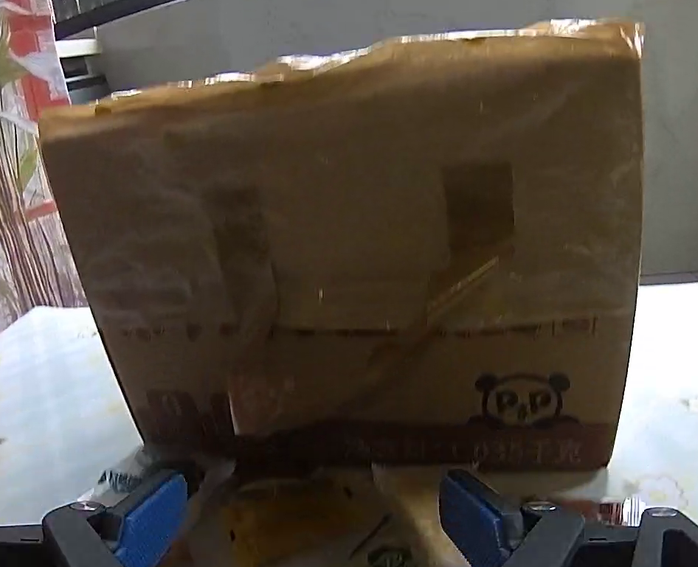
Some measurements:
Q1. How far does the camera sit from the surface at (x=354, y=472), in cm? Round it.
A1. 30

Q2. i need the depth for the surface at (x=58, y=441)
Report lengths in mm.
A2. 362

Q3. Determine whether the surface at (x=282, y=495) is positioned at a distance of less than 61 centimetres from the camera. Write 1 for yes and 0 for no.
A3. 1

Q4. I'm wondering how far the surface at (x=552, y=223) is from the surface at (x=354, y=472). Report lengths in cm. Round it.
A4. 17

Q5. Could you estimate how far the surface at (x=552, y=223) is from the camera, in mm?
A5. 217

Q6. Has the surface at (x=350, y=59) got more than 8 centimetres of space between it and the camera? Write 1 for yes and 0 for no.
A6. 1

